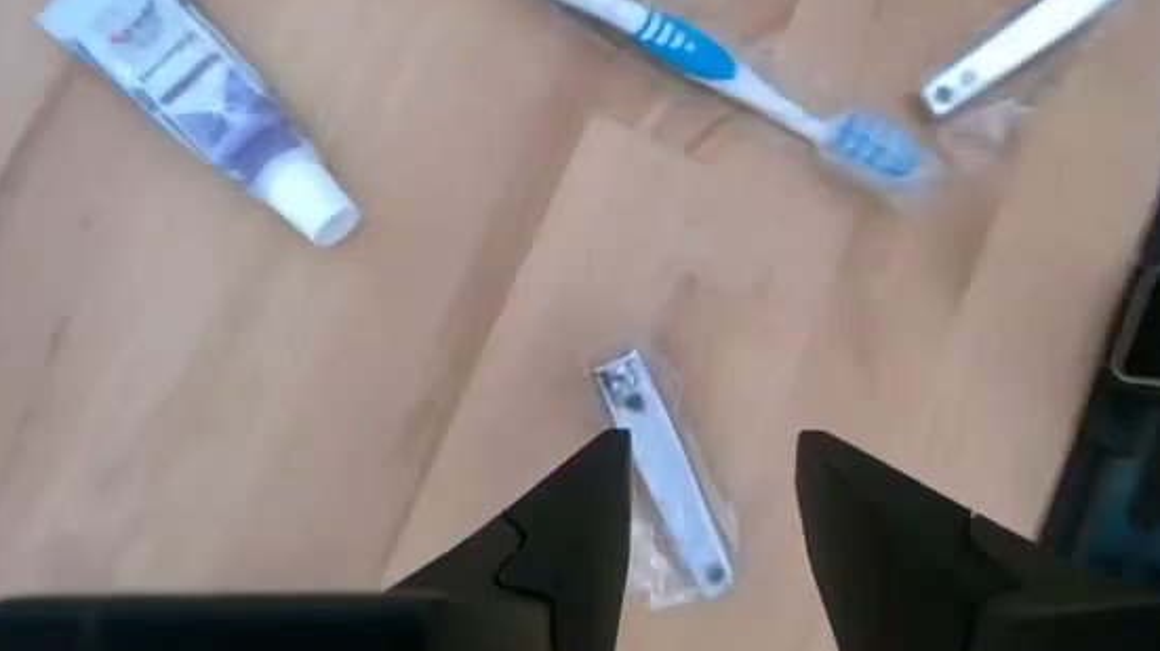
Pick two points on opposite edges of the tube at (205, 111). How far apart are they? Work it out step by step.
True size ≈ 2.7 cm
Edges: (181, 142), (245, 64)
Apparent size = sqrt((245 - 181)^2 + (142 - 64)^2) = 101 px
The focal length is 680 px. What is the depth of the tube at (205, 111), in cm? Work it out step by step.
Distance from the camera = focal length * true size / apparent size = 680 * 2.7 / 101 = 18.2 cm
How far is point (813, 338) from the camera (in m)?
0.225
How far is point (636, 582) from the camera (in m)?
0.214
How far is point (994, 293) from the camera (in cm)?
23.7
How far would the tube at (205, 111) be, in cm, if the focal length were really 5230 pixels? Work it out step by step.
Distance from the camera = focal length * true size / apparent size = 5230 * 2.7 / 101 = 139.8 cm
